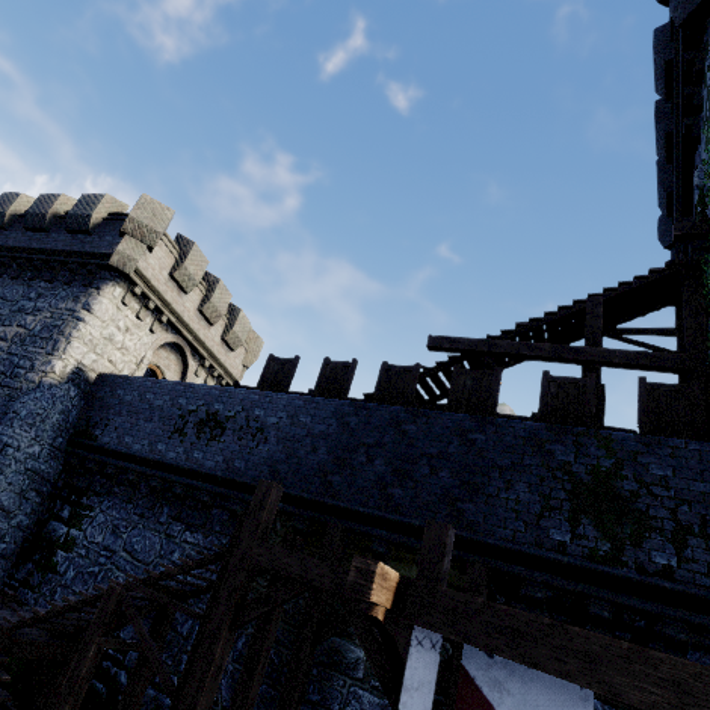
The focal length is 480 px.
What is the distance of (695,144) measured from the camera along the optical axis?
13972 millimetres

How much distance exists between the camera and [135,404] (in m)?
15.4

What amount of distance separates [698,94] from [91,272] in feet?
64.2

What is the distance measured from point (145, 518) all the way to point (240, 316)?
1240cm

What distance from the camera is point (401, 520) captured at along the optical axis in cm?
1047

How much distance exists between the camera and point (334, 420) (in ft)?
40.5

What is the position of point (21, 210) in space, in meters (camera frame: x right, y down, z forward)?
(-14.88, -6.44, 19.76)

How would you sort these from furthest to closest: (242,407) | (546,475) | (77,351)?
1. (77,351)
2. (242,407)
3. (546,475)

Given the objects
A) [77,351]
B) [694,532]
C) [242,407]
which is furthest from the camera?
[77,351]

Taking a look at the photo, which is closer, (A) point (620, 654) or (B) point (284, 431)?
(A) point (620, 654)

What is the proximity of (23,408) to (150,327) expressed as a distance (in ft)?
19.3

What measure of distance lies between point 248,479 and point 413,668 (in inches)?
319

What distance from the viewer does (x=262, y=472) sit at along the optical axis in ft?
40.5

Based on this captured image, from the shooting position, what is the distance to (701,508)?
8931mm

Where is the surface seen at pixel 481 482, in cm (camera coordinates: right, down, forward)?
(250, 256, 1036)

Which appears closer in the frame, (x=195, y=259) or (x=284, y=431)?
(x=284, y=431)

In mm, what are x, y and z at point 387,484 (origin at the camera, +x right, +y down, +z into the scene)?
(654, 2819, 11026)

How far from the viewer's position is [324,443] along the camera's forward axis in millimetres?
12115

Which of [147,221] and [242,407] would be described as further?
[147,221]

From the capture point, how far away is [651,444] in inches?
380

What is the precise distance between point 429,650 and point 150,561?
33.7 ft

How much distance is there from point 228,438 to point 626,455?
9227 mm

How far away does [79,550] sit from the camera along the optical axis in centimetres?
1379
